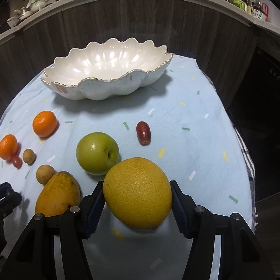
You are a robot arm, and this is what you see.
Operator: Please report the distance between the lens and the scalloped bowl @ <100, 90>. A rough figure will do.
Robot: That's 18 cm.
Operator: Quick one: depth of pixel <102, 42>? A rough figure will do.
Robot: Maybe 53 cm.
Operator: Identify whichever of pixel <179, 175> and pixel <166, 229> lies farther from the camera.
Robot: Farther: pixel <179, 175>
Operator: For pixel <109, 90> and pixel <163, 217>, whose distance to the camera is larger?
Robot: Pixel <109, 90>, it's more distant.
Operator: Which is closer to where the photo was taken from, pixel <174, 53> or pixel <95, 123>?
Robot: Going with pixel <95, 123>.
Operator: Pixel <174, 53> is how far from the scalloped bowl @ <100, 90>? A rough figure will do.
Robot: Best guess: 56 cm.
Operator: How far are pixel <166, 229> and pixel <95, 123> from each other? A rough figure will do.
Robot: It's about 18 cm.
